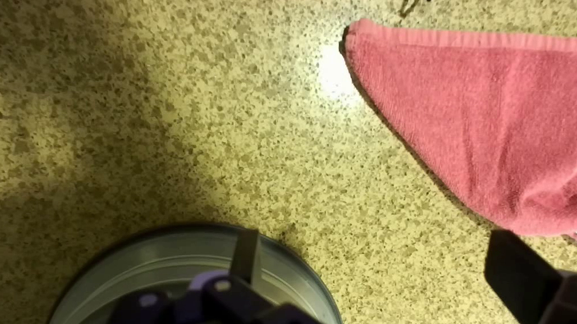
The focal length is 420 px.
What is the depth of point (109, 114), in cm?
32.5
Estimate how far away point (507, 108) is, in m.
0.355
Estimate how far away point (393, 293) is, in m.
0.383
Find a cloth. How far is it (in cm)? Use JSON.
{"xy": [491, 120], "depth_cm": 35.4}
